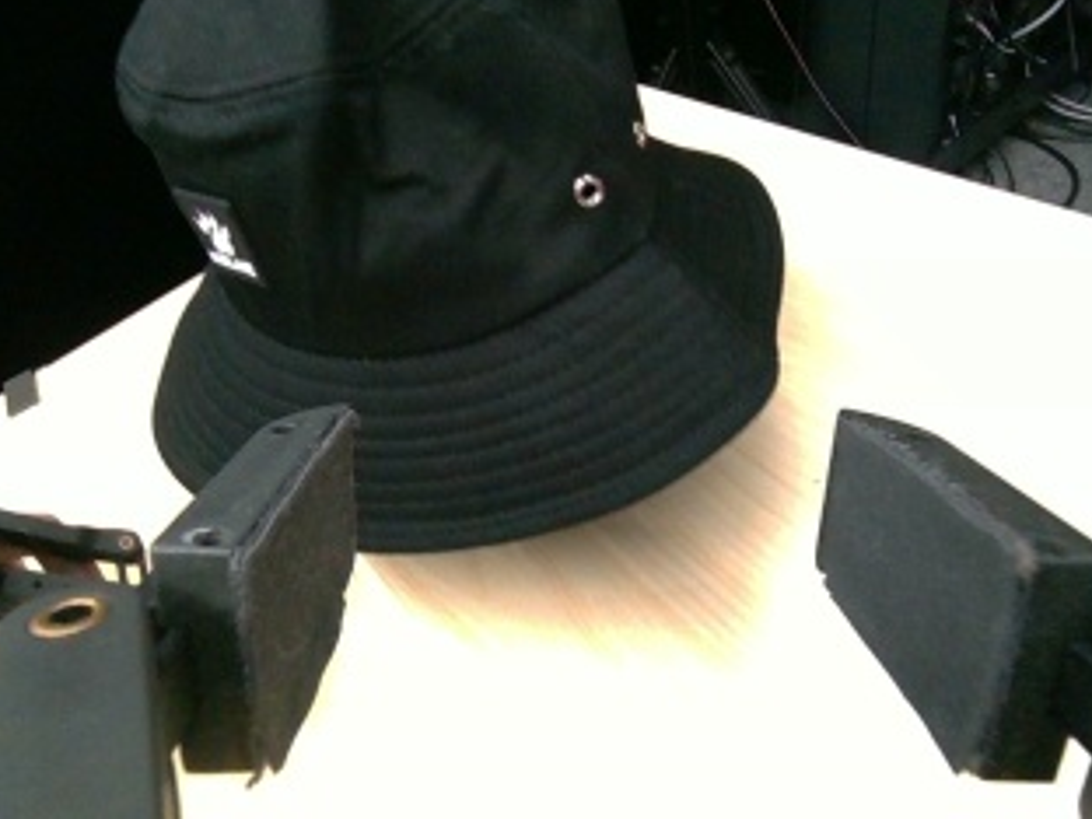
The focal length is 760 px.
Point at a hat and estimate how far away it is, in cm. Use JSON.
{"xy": [474, 309], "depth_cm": 23.2}
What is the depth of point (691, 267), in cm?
24.0
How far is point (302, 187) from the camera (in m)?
0.209
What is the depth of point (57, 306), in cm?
111.9
